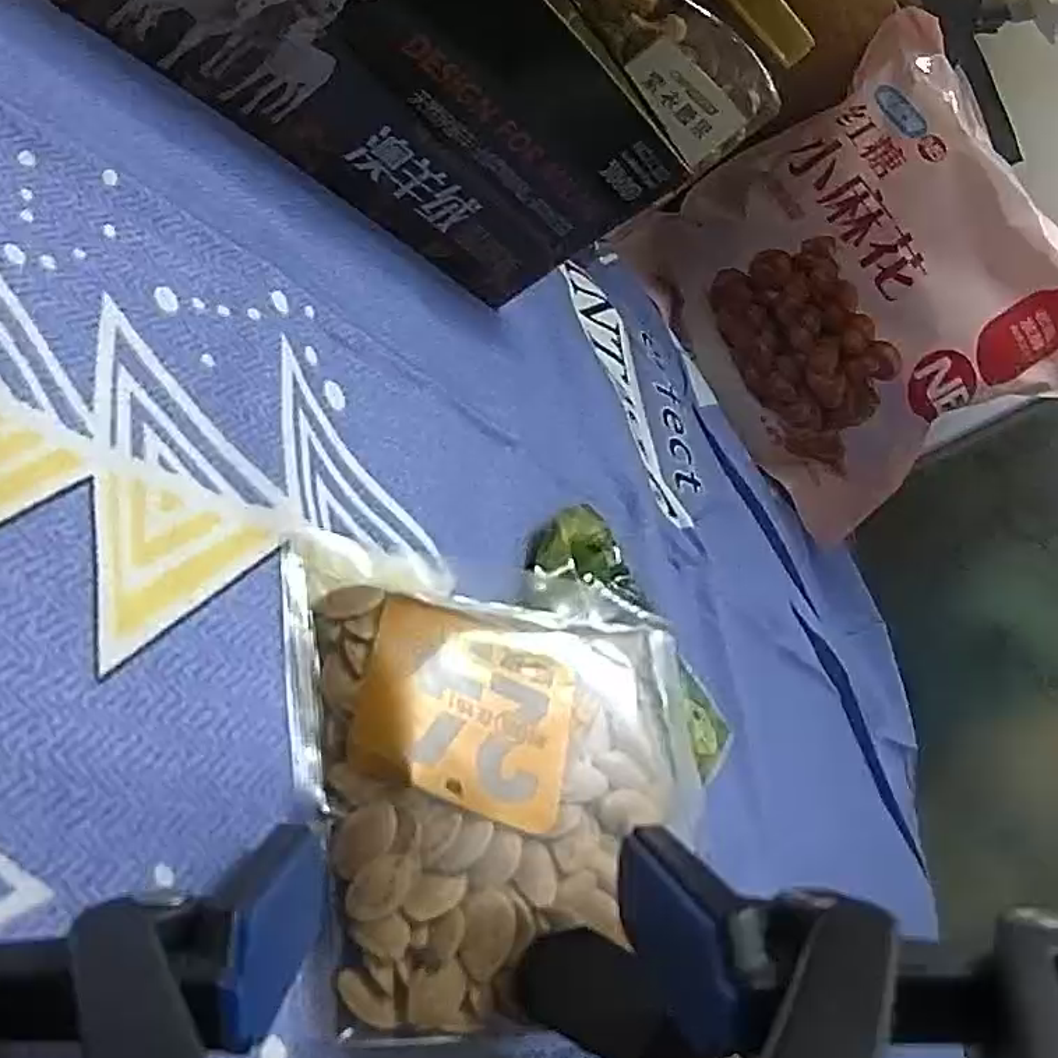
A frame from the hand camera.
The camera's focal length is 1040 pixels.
[request] Hey, how wide's the orange label at x=461, y=705? Measure in inches.
[reply] 1.5 inches.
[request] Which lies at a shorter distance from the camera: the orange label at x=461, y=705 or the pink snack bag at x=864, y=277?
[reply] The orange label.
